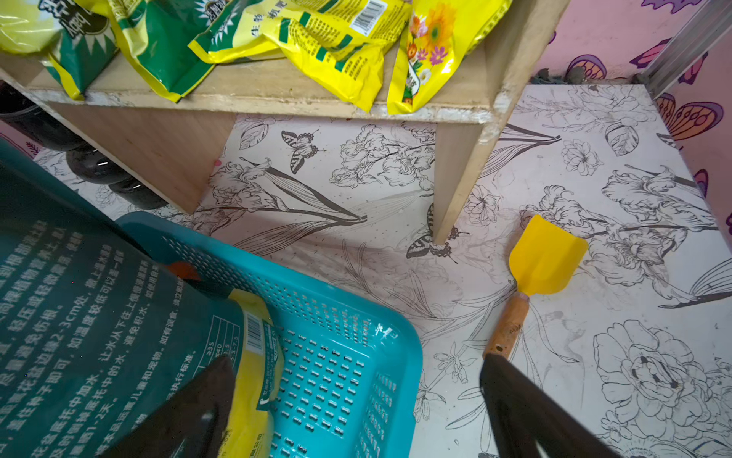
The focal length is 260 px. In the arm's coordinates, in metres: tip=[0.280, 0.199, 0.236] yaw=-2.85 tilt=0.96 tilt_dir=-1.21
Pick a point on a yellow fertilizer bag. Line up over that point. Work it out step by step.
Yellow fertilizer bag: pixel (448, 27)
Spot straight below the gripper: (378, 372)
Gap right in the picture ≈ 0.050 m
Gap up in the picture ≈ 0.156 m
Picture right, in the arm's axes = (cos(yaw), sin(yaw)) = (cos(-2.85), sin(-2.85)) = (-0.958, -0.287)
Picture up, in the arm's axes = (-sin(yaw), cos(yaw)) = (0.287, -0.958)
Move = gap right × picture right + gap up × picture up = 0.050 × (-0.958, -0.287) + 0.156 × (0.287, -0.958) = (-0.003, -0.164) m
Goal = tip + move = (0.280, 0.199) + (-0.003, -0.164) = (0.277, 0.035) m
Length of the move = √((-0.003)² + (-0.164)²) = 0.164 m
Lined up before moving (within 0.02 m)? 0.164 ≥ 0.02, so no
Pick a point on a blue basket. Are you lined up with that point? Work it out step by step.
Blue basket: pixel (344, 404)
Spot straight below the gripper: (378, 372)
Gap right in the picture ≈ -0.038 m
Gap up in the picture ≈ -0.029 m
Picture right, in the arm's axes = (cos(yaw), sin(yaw)) = (cos(-2.85), sin(-2.85)) = (-0.958, -0.287)
Picture up, in the arm's axes = (-sin(yaw), cos(yaw)) = (0.287, -0.958)
Move = gap right × picture right + gap up × picture up = -0.038 × (-0.958, -0.287) + (-0.029) × (0.287, -0.958) = (0.028, 0.039) m
Goal = tip + move = (0.280, 0.199) + (0.028, 0.039) = (0.308, 0.238) m
Length of the move = √(0.028² + 0.039²) = 0.048 m
Lined up (within 0.02 m)? 0.048 ≥ 0.02, so no
